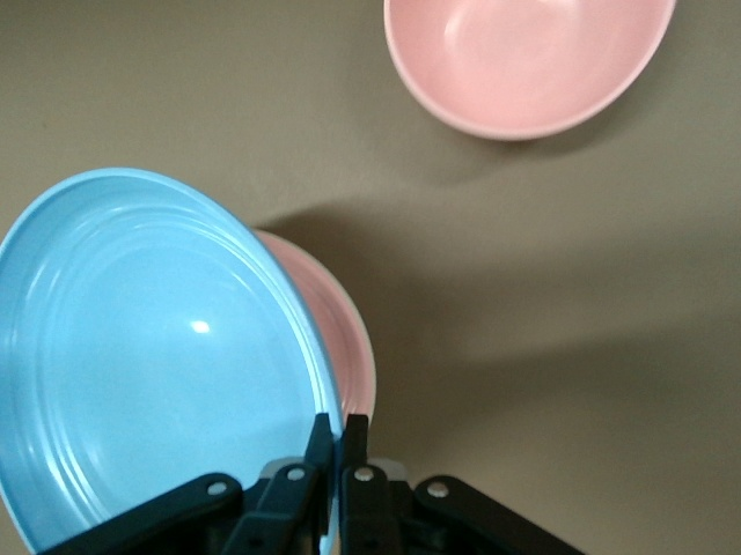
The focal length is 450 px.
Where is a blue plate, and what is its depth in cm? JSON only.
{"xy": [163, 357], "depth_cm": 17.3}
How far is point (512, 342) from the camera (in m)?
0.290
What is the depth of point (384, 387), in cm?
31.2
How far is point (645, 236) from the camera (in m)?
0.267
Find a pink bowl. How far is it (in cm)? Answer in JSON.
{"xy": [503, 68], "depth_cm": 26.0}
